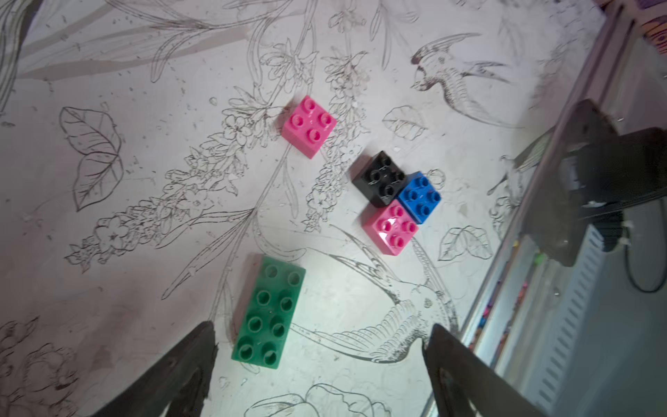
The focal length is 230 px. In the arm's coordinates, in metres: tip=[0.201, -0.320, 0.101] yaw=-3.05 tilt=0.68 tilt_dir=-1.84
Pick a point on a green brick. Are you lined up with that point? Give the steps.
Green brick: at (268, 312)
Where the gripper would land if lowered straight down: (294, 298)
Gap right in the picture: about -0.018 m
Gap up in the picture: about -0.007 m
Picture right, in the arm's axes = (cos(yaw), sin(yaw)) = (cos(-3.05), sin(-3.05)) = (-0.996, -0.091)
Picture up, in the arm's axes = (-sin(yaw), cos(yaw)) = (0.091, -0.996)
Move = gap right * picture right + gap up * picture up = -0.018 * (-0.996, -0.091) + (-0.007) * (0.091, -0.996) = (0.017, 0.009) m
New position = tip + move = (0.201, -0.320) + (0.017, 0.009) = (0.218, -0.311) m
Distance to move = sqrt(0.017^2 + 0.009^2) = 0.019 m
Lined up (within 0.02 m)? 0.019 < 0.02, so yes
